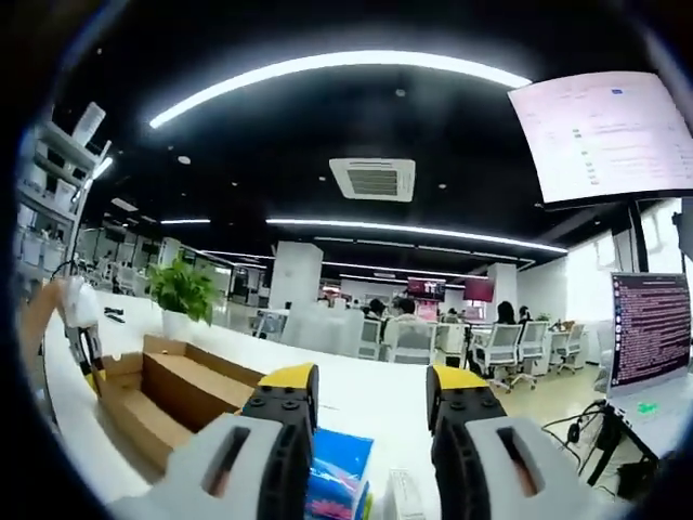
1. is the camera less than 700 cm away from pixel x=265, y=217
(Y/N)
Y
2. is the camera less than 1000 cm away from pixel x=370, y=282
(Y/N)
Y
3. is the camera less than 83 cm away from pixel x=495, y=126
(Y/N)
N
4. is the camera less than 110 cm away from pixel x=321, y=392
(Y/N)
Y
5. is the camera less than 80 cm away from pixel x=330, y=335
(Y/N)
N
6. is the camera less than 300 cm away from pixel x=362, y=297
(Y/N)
N
